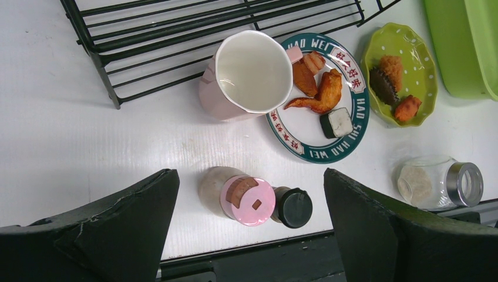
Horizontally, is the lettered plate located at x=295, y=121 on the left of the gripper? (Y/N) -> N
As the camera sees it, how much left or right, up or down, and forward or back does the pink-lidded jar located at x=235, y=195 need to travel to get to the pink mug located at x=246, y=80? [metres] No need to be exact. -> 0.01 to the right, 0.13 up and 0.08 forward
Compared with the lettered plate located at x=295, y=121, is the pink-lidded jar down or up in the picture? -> down
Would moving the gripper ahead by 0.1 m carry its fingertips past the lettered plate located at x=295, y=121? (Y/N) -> N
